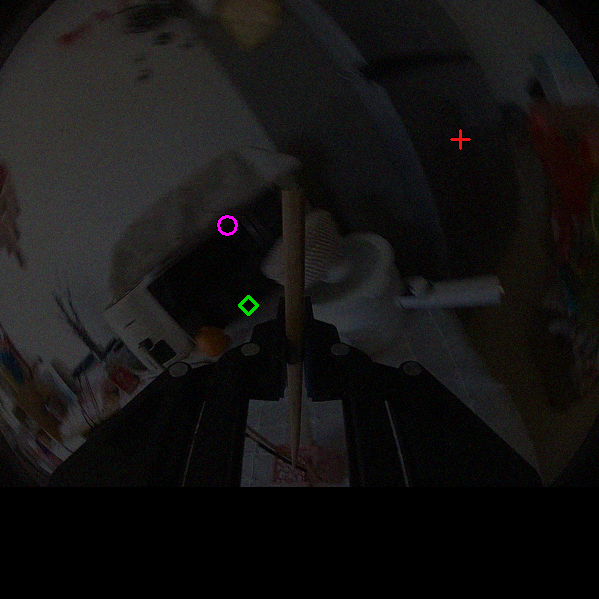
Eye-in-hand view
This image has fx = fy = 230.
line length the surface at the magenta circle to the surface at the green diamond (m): 0.234
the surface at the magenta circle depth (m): 0.577
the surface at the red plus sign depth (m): 0.429
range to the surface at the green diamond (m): 0.641
